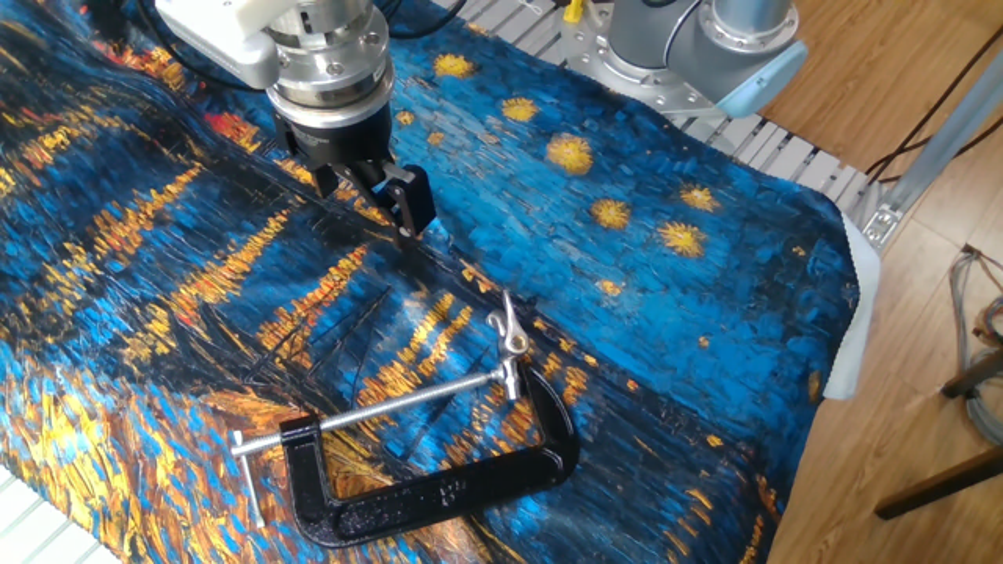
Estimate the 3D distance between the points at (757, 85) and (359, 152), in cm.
53.6
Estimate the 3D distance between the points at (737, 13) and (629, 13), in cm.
17.6
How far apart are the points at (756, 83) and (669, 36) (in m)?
0.13
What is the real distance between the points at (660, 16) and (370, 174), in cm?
52.9
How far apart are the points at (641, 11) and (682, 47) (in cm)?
7.3
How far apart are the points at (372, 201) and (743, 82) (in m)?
0.51
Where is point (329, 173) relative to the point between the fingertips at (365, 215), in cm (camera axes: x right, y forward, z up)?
-3.1, -0.4, 3.7
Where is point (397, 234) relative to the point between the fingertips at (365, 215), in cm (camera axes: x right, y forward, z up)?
3.4, -4.1, -2.0
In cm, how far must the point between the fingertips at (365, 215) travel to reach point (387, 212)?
7.4
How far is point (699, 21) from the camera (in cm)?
85.9
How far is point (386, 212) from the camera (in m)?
0.58
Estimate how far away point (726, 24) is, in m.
0.82
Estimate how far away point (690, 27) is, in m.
0.89
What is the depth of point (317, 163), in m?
0.59
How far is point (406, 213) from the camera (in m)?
0.56
